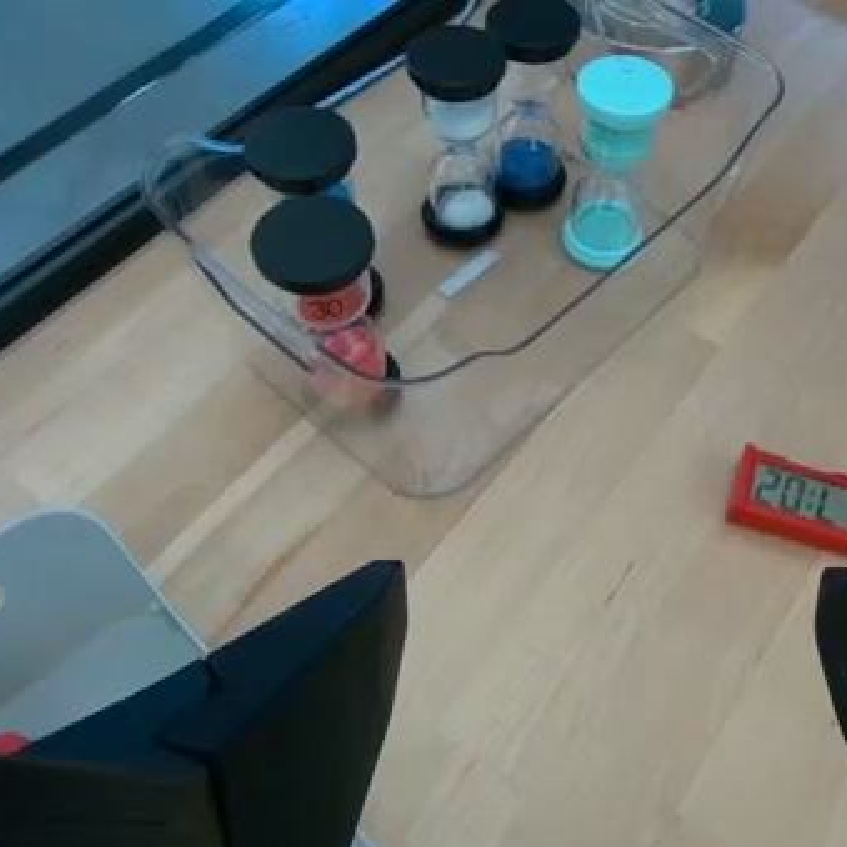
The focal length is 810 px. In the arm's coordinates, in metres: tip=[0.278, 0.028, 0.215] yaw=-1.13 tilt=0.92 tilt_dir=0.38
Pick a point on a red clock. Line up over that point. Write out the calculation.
Red clock: at (805, 503)
Going straight down, the gripper lands at: (509, 838)
Error right in the picture ≈ 0.130 m
Error up in the picture ≈ 0.137 m
Picture right, in the arm's axes = (cos(yaw), sin(yaw)) = (cos(-1.13), sin(-1.13)) = (0.427, -0.904)
Picture up, in the arm's axes = (-sin(yaw), cos(yaw)) = (0.904, 0.427)
Move = error right × picture right + error up × picture up = 0.130 × (0.427, -0.904) + 0.137 × (0.904, 0.427) = (0.179, -0.059) m
New position = tip + move = (0.278, 0.028) + (0.179, -0.059) = (0.457, -0.031) m
Distance to move = √(0.179² + (-0.059)²) = 0.188 m
Already lined up (within 0.02 m)? 0.188 ≥ 0.02, so no
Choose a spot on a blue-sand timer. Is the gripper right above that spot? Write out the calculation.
Blue-sand timer: at (620, 86)
Going straight down, the gripper lands at: (509, 838)
Error right in the picture ≈ 0.038 m
Error up in the picture ≈ 0.297 m
Picture right, in the arm's axes = (cos(yaw), sin(yaw)) = (cos(-1.13), sin(-1.13)) = (0.427, -0.904)
Picture up, in the arm's axes = (-sin(yaw), cos(yaw)) = (0.904, 0.427)
Move = error right × picture right + error up × picture up = 0.038 × (0.427, -0.904) + 0.297 × (0.904, 0.427) = (0.285, 0.092) m
New position = tip + move = (0.278, 0.028) + (0.285, 0.092) = (0.563, 0.120) m
Distance to move = √(0.285² + 0.092²) = 0.299 m
Lined up (within 0.02 m)? 0.299 ≥ 0.02, so no
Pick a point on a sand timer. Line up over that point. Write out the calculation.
Sand timer: at (533, 146)
Going straight down, the gripper lands at: (509, 838)
Error right in the picture ≈ 0.005 m
Error up in the picture ≈ 0.345 m
Picture right, in the arm's axes = (cos(yaw), sin(yaw)) = (cos(-1.13), sin(-1.13)) = (0.427, -0.904)
Picture up, in the arm's axes = (-sin(yaw), cos(yaw)) = (0.904, 0.427)
Move = error right × picture right + error up × picture up = 0.005 × (0.427, -0.904) + 0.345 × (0.904, 0.427) = (0.314, 0.143) m
New position = tip + move = (0.278, 0.028) + (0.314, 0.143) = (0.592, 0.171) m
Distance to move = √(0.314² + 0.143²) = 0.345 m
Already lined up (within 0.02 m)? 0.345 ≥ 0.02, so no
